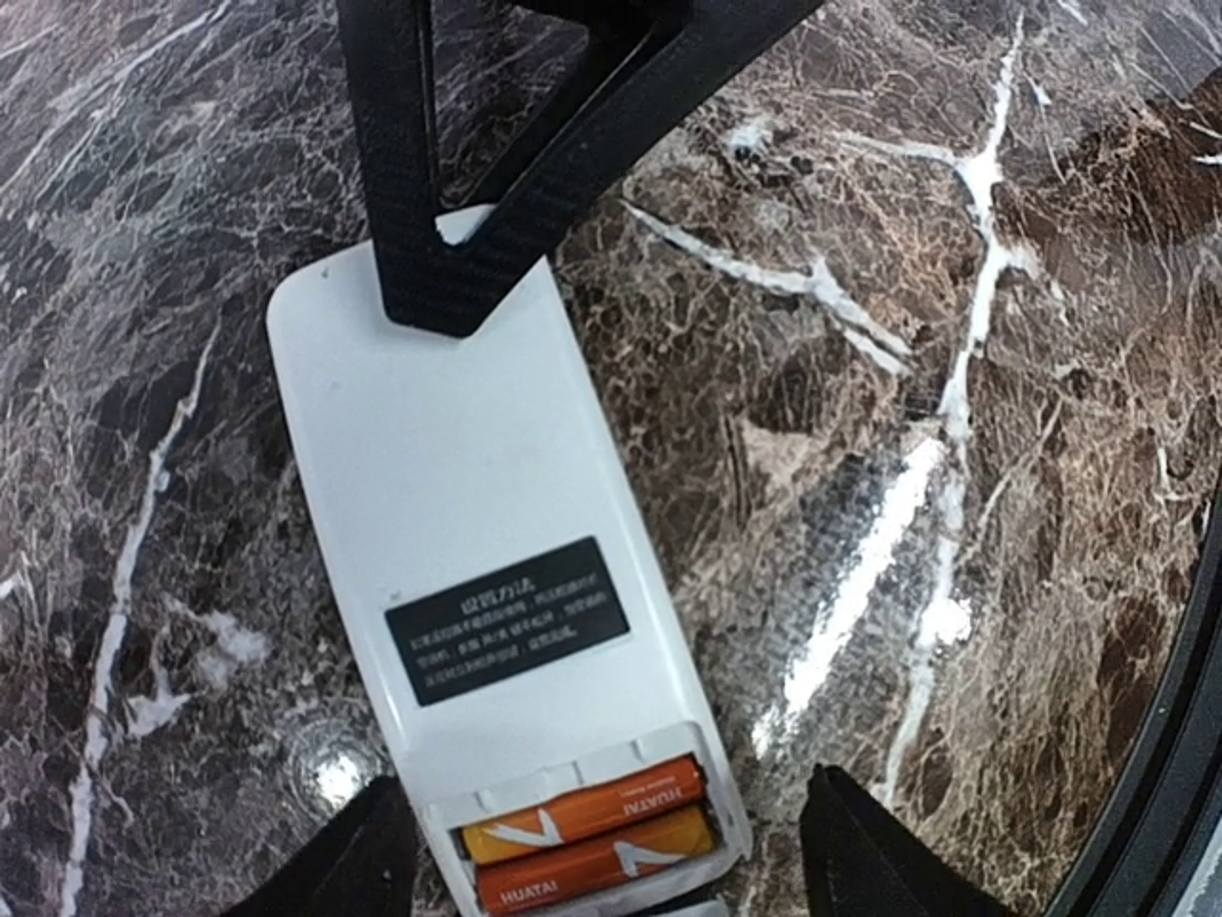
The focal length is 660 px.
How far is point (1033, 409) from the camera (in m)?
0.133
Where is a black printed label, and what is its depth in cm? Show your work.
Location: (541, 610)
Edge pixels: (403, 660), (611, 584)
Apparent size = sqrt((611 - 403)^2 + (660 - 584)^2) = 221 px
Real size ≈ 3.6 cm
Distance = focal length * real size / apparent size = 660 * 3.6 / 221 = 10.8 cm
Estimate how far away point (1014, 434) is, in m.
0.131
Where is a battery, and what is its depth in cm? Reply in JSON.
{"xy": [575, 816], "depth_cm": 9.7}
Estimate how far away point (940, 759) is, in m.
0.116
